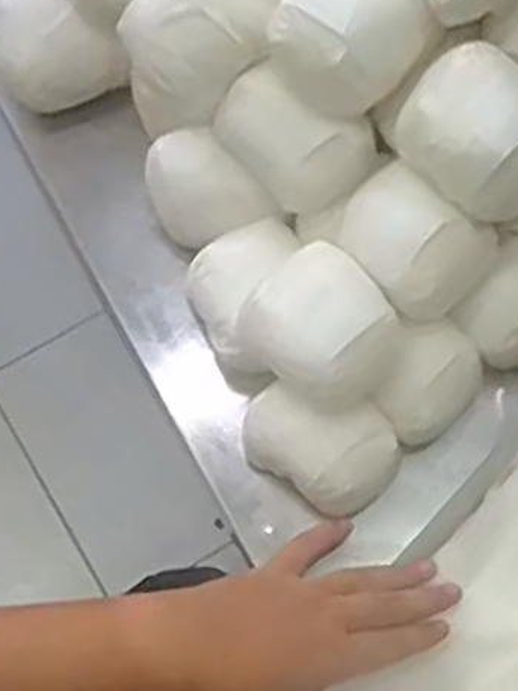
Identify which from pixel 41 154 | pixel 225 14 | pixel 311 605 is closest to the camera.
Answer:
pixel 311 605

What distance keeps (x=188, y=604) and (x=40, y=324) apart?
3.580 ft

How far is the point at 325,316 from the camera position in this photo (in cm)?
50.8

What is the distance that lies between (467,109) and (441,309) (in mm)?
104

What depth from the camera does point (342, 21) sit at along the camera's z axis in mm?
519

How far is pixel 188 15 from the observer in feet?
1.842

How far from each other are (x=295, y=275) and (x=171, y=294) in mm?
111

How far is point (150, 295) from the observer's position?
61.0 centimetres

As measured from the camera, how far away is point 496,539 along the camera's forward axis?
1.793 feet

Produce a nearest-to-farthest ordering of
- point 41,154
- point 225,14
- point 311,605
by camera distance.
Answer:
point 311,605 → point 225,14 → point 41,154

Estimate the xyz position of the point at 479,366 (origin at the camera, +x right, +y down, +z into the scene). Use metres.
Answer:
(0.125, 0.012, 0.558)

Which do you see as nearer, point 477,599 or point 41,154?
point 477,599

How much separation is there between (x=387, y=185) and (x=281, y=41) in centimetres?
8.9

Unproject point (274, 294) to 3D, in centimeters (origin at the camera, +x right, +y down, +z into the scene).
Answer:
(0.8, -2.5, 52.5)

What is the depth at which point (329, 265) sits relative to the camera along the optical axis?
1.736 ft

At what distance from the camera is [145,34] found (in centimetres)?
57.4

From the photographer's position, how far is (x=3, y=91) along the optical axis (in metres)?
0.662

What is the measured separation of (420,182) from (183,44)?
0.148 meters

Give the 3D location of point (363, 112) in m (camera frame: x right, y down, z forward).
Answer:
(0.057, -0.123, 0.555)

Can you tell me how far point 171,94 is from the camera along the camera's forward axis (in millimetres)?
582

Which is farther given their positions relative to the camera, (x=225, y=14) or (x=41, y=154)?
(x=41, y=154)

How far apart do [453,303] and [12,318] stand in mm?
1096
